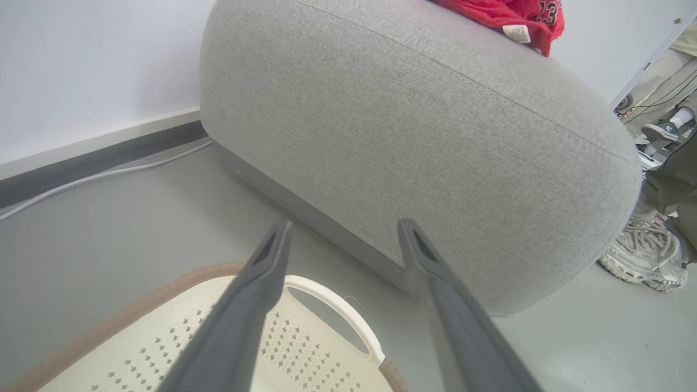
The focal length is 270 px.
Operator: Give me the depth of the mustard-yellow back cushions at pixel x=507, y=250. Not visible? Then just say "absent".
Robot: absent
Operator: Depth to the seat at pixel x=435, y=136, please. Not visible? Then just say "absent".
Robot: roughly 9.9 in
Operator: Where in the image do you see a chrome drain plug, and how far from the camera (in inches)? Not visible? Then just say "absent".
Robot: absent
